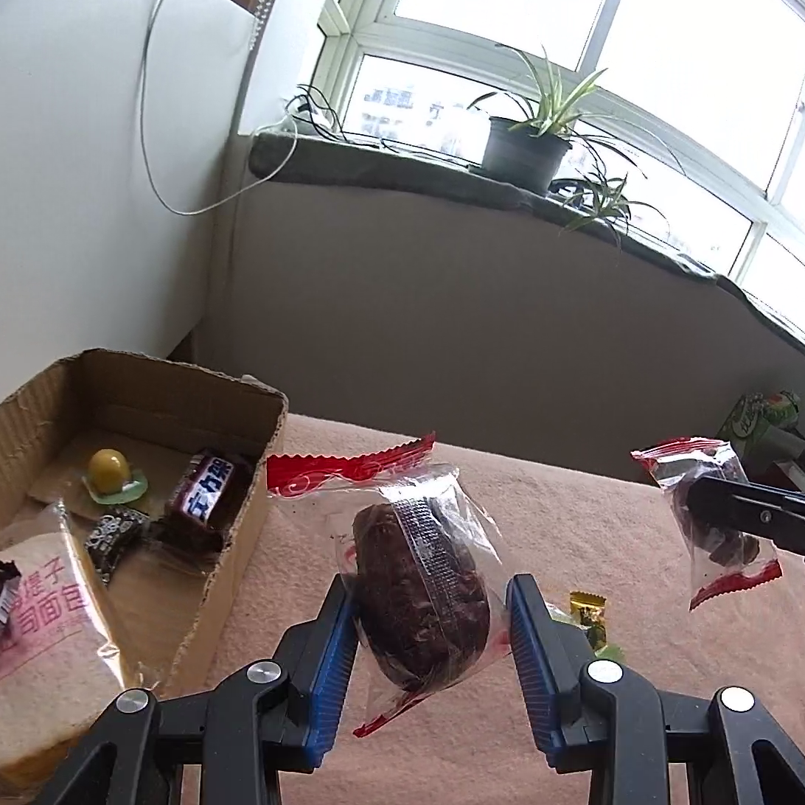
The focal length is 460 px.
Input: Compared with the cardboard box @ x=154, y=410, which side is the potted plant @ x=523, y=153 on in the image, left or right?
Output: Right
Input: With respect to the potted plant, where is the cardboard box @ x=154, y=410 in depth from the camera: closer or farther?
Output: Closer
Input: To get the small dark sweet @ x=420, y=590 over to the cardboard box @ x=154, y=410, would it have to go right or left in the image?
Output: Left
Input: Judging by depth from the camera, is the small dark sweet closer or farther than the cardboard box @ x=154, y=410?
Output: Closer
